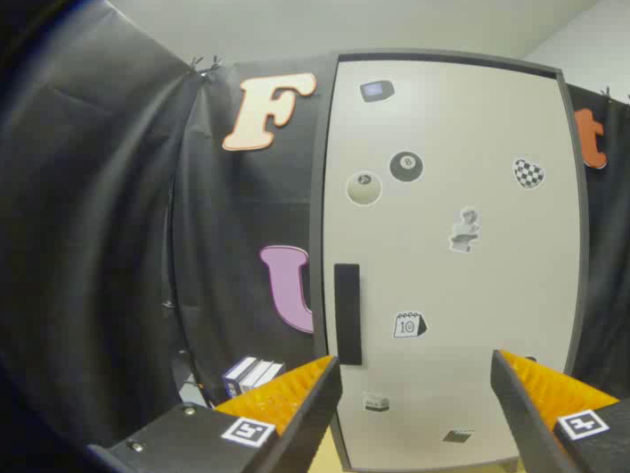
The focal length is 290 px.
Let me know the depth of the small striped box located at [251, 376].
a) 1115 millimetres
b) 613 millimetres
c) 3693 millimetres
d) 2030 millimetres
b
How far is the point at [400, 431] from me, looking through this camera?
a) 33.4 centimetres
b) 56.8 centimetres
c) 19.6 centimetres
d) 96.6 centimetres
a
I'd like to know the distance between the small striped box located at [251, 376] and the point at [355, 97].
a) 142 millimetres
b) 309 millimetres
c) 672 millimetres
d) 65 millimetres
c
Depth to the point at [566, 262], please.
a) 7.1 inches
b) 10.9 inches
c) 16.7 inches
b
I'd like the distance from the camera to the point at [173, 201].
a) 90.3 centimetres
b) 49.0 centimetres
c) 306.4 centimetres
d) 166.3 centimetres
a
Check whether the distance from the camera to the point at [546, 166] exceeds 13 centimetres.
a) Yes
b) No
a
